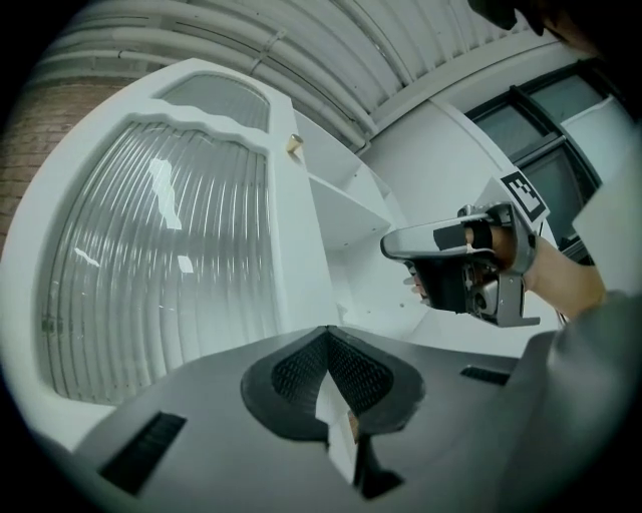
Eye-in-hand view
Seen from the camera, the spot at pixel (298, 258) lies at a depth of 5 in.
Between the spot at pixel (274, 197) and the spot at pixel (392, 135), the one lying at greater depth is the spot at pixel (392, 135).
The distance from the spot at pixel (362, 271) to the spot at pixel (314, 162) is 18 in.
